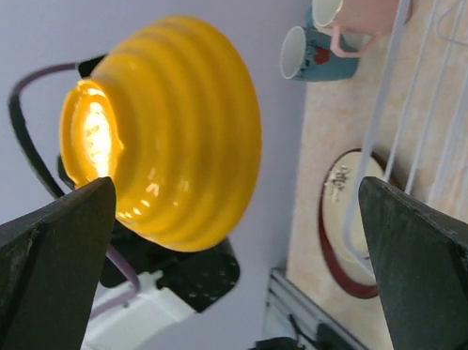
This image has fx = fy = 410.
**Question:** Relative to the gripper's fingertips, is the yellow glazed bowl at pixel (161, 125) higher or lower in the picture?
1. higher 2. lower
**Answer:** 1

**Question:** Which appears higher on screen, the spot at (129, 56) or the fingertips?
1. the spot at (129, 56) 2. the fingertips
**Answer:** 1

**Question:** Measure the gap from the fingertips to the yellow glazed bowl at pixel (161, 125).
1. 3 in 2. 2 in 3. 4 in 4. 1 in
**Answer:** 2

